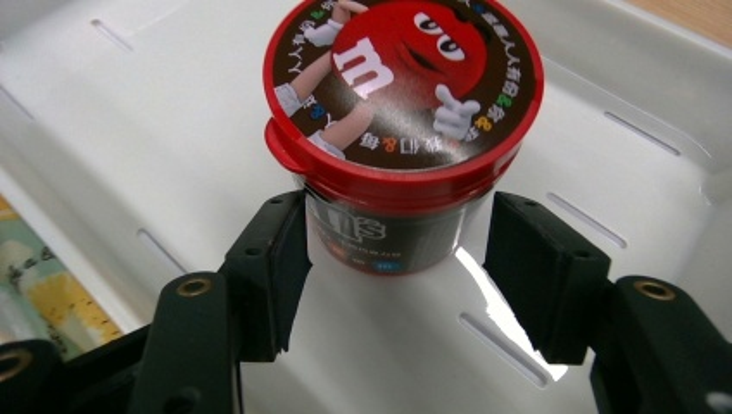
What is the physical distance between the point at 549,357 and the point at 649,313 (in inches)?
0.94

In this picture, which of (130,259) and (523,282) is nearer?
(523,282)

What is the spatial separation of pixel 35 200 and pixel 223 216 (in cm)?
5.9

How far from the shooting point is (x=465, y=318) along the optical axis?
13.3 cm

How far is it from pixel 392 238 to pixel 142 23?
7.21 inches

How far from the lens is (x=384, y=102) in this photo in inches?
3.58

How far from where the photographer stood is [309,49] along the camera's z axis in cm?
9.7

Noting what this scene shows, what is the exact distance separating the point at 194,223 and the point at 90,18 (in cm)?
13.9

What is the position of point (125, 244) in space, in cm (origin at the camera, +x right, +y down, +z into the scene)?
(-9.3, 1.5, 14.5)

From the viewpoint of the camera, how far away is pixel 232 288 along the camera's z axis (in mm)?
71

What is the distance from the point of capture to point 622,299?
0.211 ft

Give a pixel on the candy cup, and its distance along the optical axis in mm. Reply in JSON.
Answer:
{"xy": [401, 111], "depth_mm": 90}

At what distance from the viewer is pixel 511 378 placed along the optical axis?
0.125 metres

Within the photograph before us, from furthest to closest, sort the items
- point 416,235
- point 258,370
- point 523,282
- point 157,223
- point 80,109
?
1. point 80,109
2. point 157,223
3. point 258,370
4. point 416,235
5. point 523,282

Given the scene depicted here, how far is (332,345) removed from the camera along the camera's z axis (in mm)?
130

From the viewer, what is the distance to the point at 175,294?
0.215ft

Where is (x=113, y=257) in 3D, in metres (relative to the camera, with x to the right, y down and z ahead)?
(-0.096, 0.020, 0.143)

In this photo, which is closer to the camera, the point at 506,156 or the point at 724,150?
the point at 506,156
